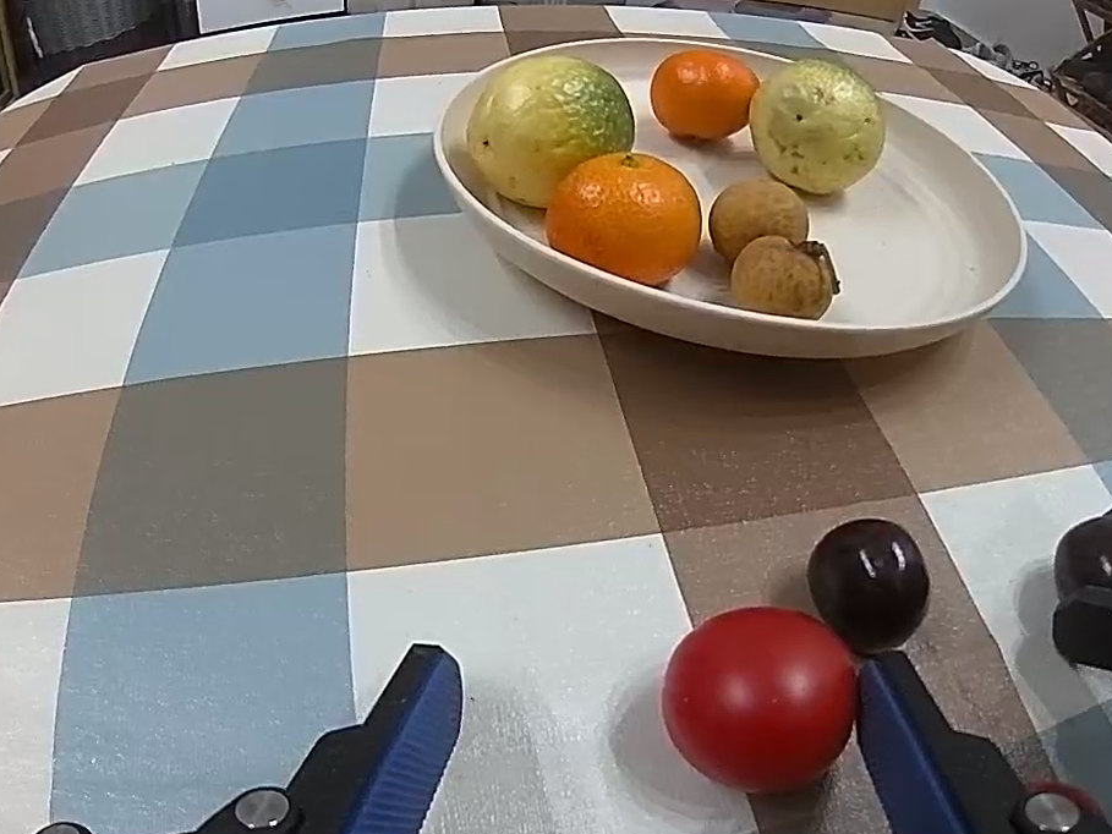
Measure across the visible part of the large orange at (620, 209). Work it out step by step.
Real size ≈ 4.5 cm
Edge pixels: (558, 186), (699, 240)
Size in pixels = √((699 − 558)² + (240 − 186)²) = 151 px
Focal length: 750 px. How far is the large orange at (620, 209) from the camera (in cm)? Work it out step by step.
Distance = focal length × real size ÷ size in pixels = 750 × 4.5 ÷ 151 = 22.4 cm
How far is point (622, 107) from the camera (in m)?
0.236
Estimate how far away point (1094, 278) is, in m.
0.310
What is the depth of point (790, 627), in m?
0.130
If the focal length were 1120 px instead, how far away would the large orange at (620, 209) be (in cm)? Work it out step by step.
Distance = focal length × real size ÷ size in pixels = 1120 × 4.5 ÷ 151 = 33.4 cm
